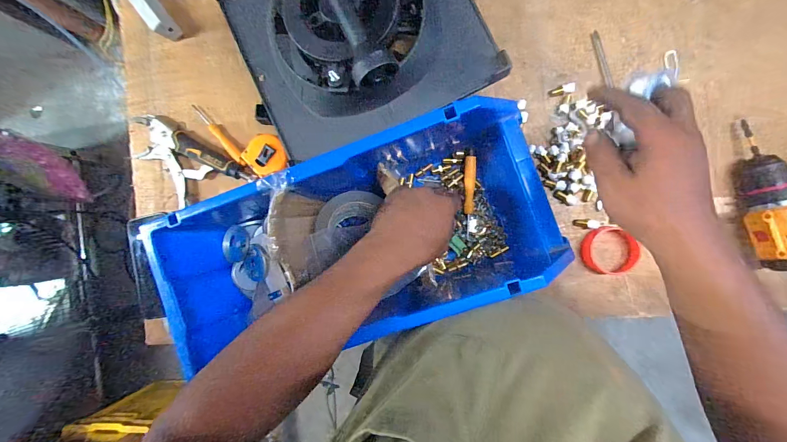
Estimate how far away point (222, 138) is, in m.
0.53
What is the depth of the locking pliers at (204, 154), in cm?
54.1
